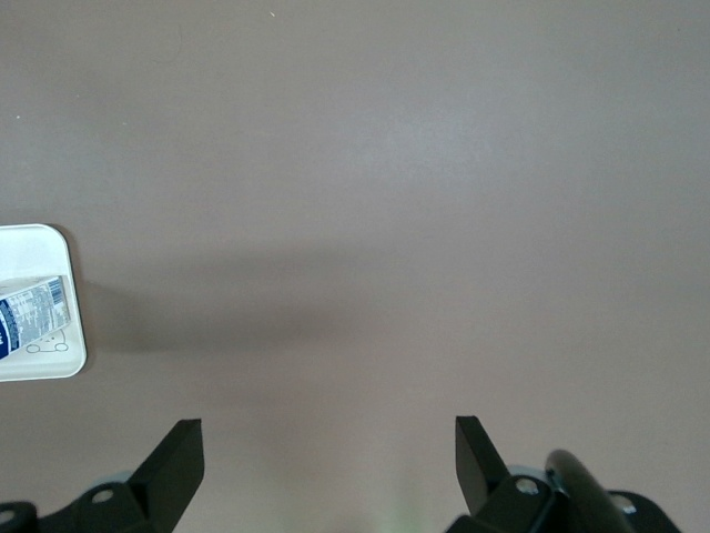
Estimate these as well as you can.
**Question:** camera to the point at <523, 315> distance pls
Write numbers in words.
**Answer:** sixty centimetres

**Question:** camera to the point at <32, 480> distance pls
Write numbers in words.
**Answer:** sixty-five centimetres

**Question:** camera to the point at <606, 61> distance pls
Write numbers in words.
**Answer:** fifty-four centimetres

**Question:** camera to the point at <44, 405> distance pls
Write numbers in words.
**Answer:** sixty-three centimetres

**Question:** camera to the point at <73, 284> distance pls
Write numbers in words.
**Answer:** fifty-nine centimetres

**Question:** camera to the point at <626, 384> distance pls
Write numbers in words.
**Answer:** sixty-two centimetres

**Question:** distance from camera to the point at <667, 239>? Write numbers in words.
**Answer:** fifty-eight centimetres

